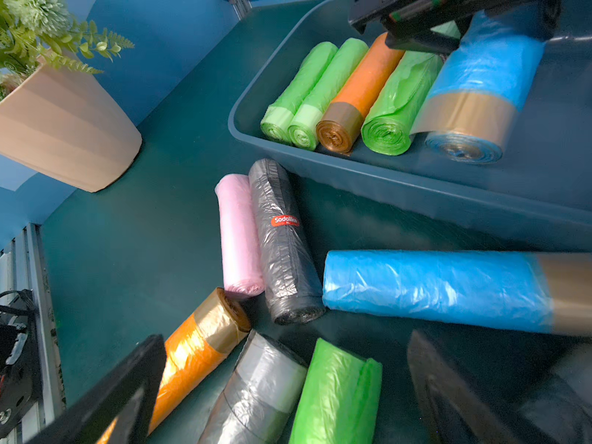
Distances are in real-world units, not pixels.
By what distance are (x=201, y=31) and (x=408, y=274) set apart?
2.355ft

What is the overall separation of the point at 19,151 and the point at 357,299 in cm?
51.8

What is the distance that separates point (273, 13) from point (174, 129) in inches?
14.36

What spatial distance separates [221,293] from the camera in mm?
221

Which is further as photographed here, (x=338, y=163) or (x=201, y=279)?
(x=201, y=279)

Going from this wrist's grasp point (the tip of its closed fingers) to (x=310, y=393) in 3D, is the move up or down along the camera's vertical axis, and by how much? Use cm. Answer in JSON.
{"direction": "down", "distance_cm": 5.4}

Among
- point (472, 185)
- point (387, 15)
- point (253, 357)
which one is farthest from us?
point (472, 185)

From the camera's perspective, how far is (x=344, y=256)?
0.634 feet

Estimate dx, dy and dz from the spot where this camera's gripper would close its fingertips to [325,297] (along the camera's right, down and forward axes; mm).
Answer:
(24, 4, 92)

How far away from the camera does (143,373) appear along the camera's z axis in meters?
0.082

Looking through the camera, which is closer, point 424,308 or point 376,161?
point 424,308

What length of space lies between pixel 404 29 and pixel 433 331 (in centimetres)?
19.2

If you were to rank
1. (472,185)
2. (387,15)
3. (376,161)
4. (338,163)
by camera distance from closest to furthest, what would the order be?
(387,15) → (338,163) → (472,185) → (376,161)

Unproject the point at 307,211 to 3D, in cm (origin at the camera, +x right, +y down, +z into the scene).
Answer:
(1.1, -1.2, 27.5)

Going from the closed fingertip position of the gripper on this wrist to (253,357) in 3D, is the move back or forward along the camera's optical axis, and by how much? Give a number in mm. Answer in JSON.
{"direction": "forward", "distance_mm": 83}

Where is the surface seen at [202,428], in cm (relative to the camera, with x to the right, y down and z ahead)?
(-8.0, 16.1, 20.9)

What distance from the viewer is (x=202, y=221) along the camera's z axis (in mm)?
323

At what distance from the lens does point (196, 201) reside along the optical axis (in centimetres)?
34.9

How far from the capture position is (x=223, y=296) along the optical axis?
221 mm

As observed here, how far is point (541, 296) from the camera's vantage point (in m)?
0.147

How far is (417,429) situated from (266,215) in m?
0.179

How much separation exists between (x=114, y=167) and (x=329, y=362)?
0.504 m

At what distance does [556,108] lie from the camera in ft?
0.772

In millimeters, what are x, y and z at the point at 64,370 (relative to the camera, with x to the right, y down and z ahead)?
(-284, 169, 287)

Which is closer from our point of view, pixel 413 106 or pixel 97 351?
pixel 413 106

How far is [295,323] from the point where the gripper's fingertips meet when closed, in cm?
13.0

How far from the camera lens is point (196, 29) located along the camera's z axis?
0.589 metres
